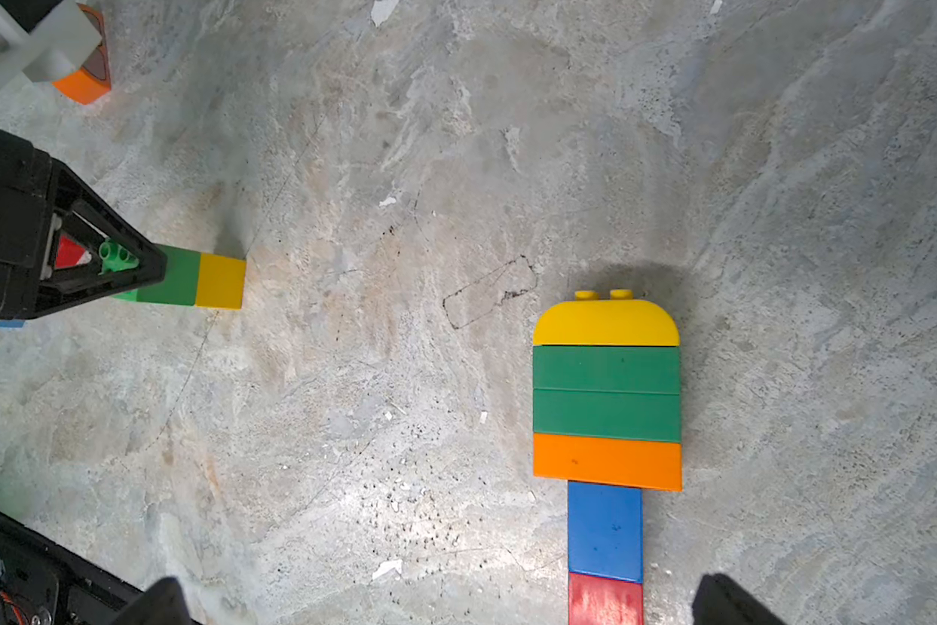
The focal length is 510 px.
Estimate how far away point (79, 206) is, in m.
0.227
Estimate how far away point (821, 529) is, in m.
0.225
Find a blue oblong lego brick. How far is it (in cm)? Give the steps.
Pixel: (607, 510)
Opposite edges: (568, 532), (641, 532)
Size in the image = 641 - 568 = 73 px
True size ≈ 3.1 cm
Distance = focal length * true size / size in the image = 510 * 3.1 / 73 = 21.7 cm
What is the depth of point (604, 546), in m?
0.228
